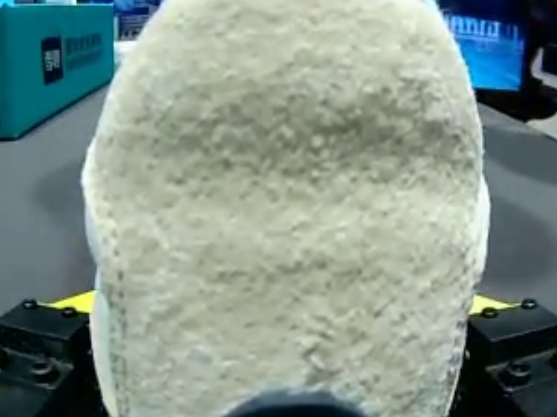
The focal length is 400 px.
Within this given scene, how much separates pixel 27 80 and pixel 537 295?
473 millimetres

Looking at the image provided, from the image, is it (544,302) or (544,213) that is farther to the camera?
(544,213)

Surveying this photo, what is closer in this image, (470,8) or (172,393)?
(172,393)

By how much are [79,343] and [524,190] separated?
0.979 feet

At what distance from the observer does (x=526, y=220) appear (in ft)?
0.73

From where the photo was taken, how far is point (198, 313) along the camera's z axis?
0.05 m

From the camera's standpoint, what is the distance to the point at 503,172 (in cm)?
29.4

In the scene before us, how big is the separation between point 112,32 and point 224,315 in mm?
705

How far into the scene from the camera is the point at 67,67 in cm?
45.0

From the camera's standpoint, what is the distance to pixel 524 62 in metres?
2.53

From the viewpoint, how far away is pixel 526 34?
7.917ft

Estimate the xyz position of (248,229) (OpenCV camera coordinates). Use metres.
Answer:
(-0.004, 0.003, 0.051)

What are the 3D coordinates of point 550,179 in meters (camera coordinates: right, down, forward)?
(0.231, -0.016, 0.278)

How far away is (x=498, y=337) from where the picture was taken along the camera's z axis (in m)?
0.07

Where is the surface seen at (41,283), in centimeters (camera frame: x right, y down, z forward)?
(-11.3, 4.1, 16.4)

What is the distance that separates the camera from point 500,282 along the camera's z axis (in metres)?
0.17

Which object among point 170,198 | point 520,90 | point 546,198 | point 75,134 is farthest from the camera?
point 520,90

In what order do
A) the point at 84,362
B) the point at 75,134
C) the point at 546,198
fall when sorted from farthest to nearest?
the point at 75,134 → the point at 546,198 → the point at 84,362

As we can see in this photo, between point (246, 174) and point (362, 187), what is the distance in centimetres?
1.5

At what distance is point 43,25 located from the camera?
363 mm

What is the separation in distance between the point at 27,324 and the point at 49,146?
0.32 metres

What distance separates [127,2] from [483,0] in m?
4.33
